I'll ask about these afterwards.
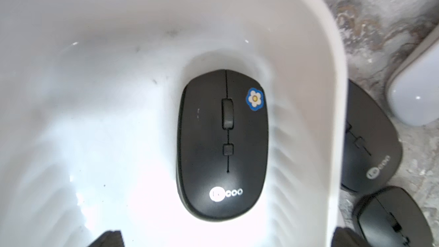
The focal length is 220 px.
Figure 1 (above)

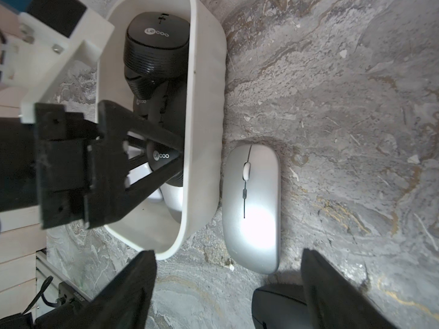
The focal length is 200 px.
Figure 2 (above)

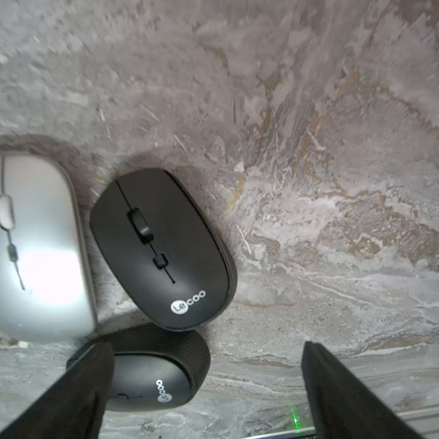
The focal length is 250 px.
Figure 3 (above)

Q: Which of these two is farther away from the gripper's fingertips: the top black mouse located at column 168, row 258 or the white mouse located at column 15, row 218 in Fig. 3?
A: The white mouse.
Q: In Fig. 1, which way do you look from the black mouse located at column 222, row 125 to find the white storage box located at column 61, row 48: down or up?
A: Up.
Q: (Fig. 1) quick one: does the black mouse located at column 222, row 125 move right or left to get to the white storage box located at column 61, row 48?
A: Left.
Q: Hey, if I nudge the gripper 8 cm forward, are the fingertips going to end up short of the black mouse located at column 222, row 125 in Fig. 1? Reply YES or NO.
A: NO.
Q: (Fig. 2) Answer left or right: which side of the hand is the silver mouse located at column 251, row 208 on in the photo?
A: Right.
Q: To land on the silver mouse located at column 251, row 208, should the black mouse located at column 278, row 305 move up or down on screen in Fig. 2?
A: Up.
